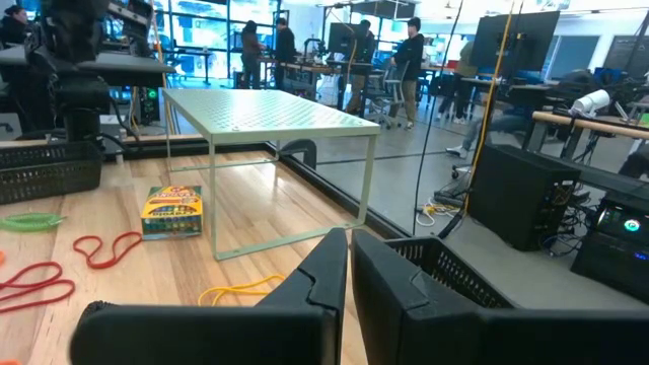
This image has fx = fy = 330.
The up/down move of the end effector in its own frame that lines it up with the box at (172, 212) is 12.8 centimeters down.
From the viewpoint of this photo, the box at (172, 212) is 43.0 centimeters away.
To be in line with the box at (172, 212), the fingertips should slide 20.7 centimeters to the left.
